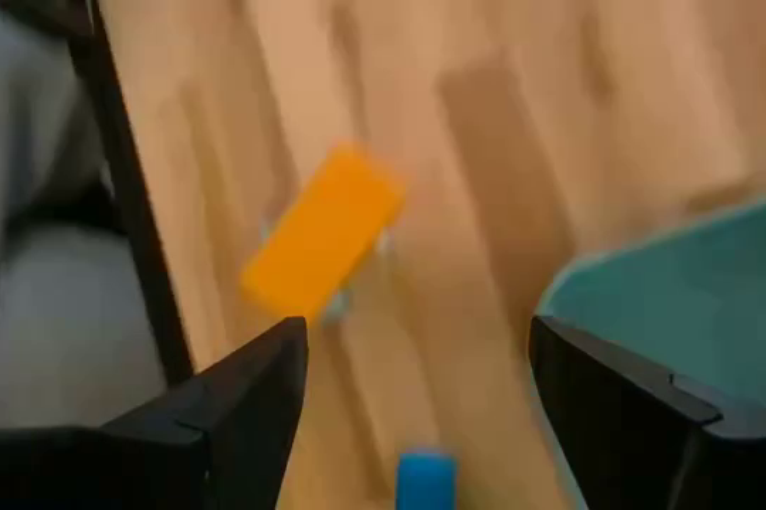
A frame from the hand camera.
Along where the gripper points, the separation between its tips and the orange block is 5.1 cm.
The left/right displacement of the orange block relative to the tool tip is 2.9 cm to the left.
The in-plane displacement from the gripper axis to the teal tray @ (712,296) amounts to 15.2 cm to the right and 4.2 cm down.
